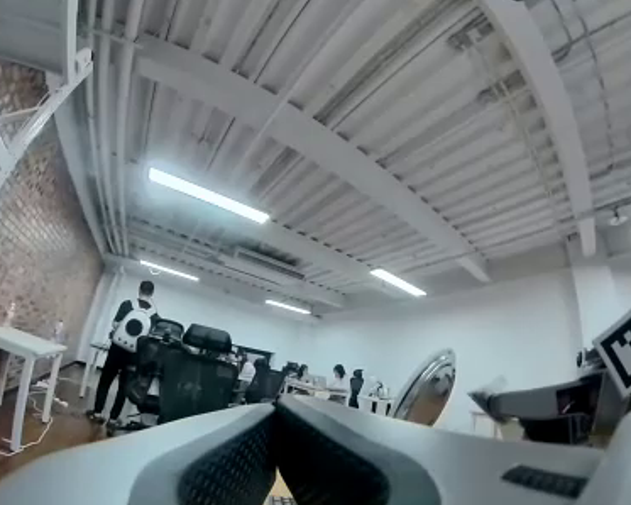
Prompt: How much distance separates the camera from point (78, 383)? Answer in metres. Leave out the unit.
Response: 2.42

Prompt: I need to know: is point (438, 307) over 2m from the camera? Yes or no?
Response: yes

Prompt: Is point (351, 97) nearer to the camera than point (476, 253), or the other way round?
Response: point (351, 97)

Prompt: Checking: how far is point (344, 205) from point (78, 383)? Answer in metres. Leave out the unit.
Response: 4.42

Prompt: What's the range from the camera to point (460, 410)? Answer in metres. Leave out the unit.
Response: 3.07

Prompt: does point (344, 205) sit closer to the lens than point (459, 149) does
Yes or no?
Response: no

